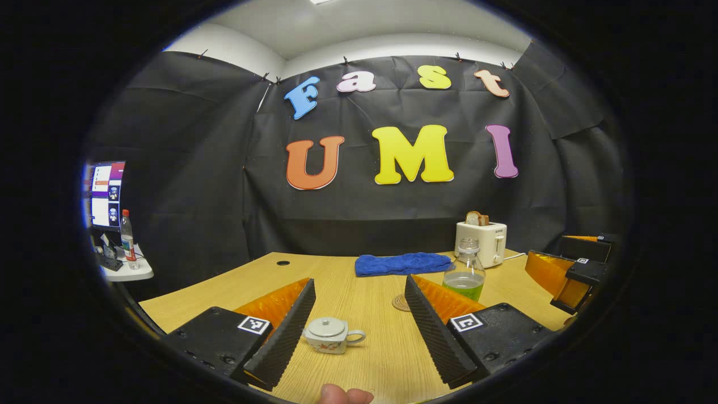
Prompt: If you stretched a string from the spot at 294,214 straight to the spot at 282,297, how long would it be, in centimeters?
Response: 79.1 cm

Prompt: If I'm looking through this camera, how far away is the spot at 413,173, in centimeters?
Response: 74.1 cm

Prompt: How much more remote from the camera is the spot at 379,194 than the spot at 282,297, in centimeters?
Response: 66.7 cm

